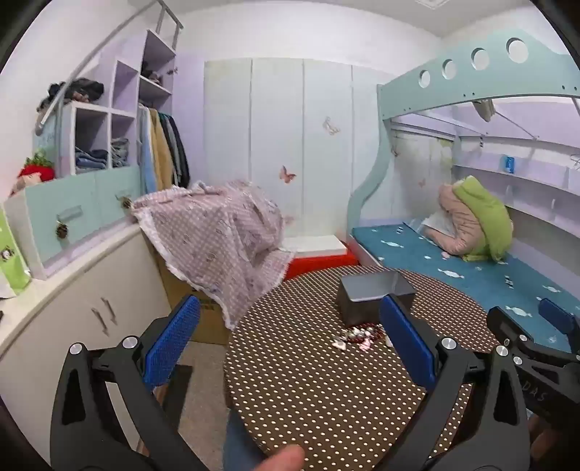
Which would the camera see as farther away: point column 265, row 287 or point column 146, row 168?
point column 265, row 287
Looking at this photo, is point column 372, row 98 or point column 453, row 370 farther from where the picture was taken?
point column 372, row 98
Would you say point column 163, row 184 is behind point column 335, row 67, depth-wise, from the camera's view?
nope
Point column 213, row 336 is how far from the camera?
45.0 inches
